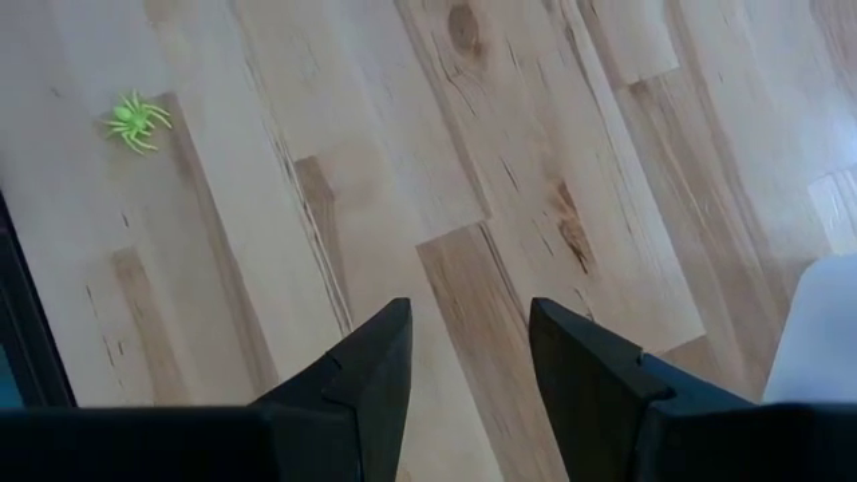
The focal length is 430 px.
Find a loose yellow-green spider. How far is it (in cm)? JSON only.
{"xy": [135, 122], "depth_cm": 22.0}
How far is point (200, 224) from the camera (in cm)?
22.1
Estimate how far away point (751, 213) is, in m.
0.243
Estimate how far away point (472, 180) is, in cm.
23.2
